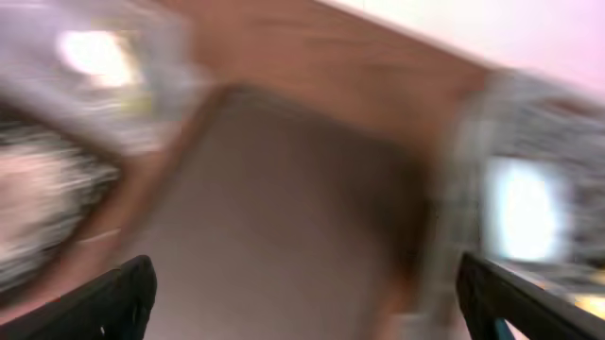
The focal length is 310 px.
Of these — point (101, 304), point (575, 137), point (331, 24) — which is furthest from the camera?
point (331, 24)

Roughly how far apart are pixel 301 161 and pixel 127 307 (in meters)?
0.326

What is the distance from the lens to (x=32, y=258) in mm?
329

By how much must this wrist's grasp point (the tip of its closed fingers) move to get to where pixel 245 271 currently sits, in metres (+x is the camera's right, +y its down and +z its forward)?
(-0.061, 0.081, 0.250)

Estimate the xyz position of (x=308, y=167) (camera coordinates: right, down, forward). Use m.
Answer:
(0.012, -0.001, 0.399)

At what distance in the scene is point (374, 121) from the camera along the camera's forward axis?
0.437 meters

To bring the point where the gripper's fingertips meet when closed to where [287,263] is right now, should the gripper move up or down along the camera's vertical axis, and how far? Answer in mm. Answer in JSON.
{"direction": "down", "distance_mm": 74}

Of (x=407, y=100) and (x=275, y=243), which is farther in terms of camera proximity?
(x=407, y=100)

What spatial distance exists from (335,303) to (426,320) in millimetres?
95

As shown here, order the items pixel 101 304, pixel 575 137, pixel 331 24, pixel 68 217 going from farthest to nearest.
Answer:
pixel 331 24, pixel 575 137, pixel 68 217, pixel 101 304

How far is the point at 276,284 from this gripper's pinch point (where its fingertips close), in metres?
0.267

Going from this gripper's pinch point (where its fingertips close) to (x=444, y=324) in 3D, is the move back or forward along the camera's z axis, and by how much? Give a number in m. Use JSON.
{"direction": "forward", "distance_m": 0.184}

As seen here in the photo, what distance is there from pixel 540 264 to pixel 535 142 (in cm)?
15.6

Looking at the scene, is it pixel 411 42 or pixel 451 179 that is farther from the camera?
pixel 411 42

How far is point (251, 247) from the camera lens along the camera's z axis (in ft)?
1.166

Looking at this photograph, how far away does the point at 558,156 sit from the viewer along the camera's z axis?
15.53 inches

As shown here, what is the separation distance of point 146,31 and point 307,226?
1.208ft

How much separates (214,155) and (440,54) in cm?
39.3

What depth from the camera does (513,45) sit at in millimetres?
461

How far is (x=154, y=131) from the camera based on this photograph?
0.390 m

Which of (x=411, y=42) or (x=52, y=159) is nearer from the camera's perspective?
(x=52, y=159)

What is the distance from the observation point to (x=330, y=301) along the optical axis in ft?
1.121

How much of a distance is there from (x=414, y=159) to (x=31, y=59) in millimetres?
541

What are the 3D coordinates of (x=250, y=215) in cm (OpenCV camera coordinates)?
(-6.0, 5.7, 36.9)

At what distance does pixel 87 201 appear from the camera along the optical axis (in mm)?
357

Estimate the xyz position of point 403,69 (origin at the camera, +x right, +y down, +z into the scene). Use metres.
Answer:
(0.162, -0.155, 0.477)

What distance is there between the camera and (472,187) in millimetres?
344
